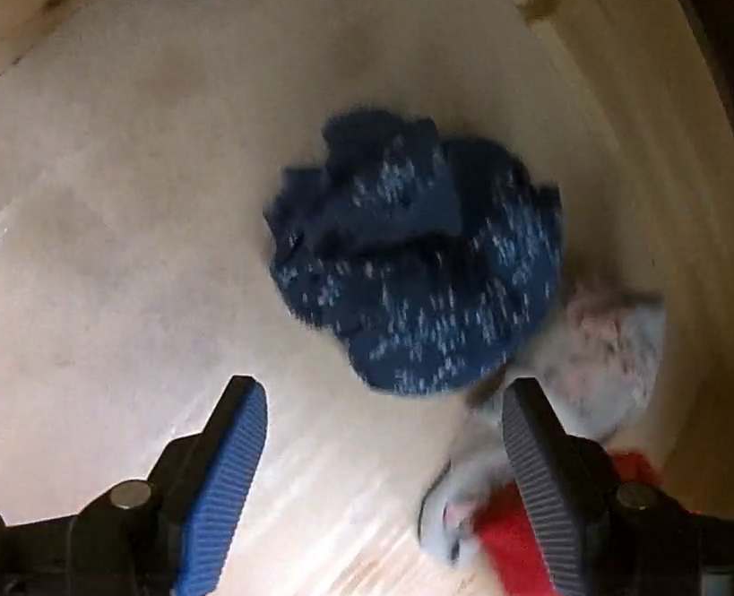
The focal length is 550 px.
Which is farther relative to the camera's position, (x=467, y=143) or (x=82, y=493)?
(x=467, y=143)

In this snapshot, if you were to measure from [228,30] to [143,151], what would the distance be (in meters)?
0.045

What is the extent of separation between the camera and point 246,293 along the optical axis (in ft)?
0.547

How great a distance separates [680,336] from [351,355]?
9.06 inches

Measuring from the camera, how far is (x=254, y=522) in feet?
0.586

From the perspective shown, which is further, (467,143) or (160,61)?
(467,143)

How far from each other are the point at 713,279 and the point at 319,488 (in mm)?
229

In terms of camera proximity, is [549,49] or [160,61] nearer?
[160,61]

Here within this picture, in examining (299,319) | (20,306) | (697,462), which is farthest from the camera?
(697,462)

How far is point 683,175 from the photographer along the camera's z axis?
0.722 feet

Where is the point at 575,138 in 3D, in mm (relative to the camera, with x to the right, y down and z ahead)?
(95, -71, 230)

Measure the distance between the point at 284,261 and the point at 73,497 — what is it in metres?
0.102

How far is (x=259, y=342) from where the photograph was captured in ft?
0.561

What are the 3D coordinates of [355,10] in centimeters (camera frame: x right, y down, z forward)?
(-0.4, -9.7, 16.9)

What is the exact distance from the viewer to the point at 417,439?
20.8cm

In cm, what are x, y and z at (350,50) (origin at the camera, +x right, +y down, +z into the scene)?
(-0.6, -8.2, 17.1)

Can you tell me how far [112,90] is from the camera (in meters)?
0.136

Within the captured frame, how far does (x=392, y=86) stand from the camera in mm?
180

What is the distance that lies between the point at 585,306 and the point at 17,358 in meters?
0.228

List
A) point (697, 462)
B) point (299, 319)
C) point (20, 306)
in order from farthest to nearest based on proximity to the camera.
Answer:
point (697, 462), point (299, 319), point (20, 306)

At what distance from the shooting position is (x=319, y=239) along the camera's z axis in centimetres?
16.8

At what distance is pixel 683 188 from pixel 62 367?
0.262m

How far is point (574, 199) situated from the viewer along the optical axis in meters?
0.235
